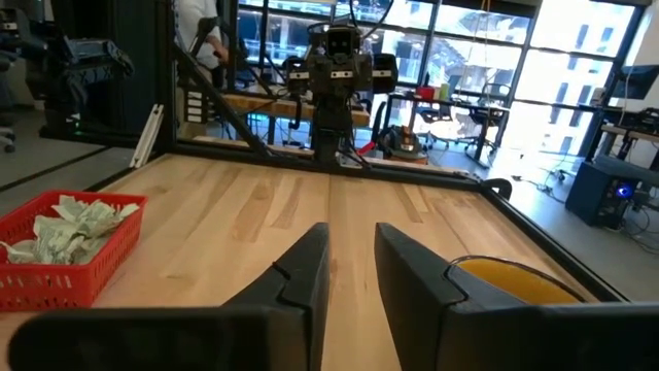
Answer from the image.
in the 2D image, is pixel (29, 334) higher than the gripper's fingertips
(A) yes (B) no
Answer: (B) no
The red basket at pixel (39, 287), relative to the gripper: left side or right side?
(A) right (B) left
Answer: (B) left
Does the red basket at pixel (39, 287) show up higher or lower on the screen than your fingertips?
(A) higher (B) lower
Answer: (B) lower
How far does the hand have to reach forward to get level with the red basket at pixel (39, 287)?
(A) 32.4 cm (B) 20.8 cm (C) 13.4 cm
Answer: (C) 13.4 cm
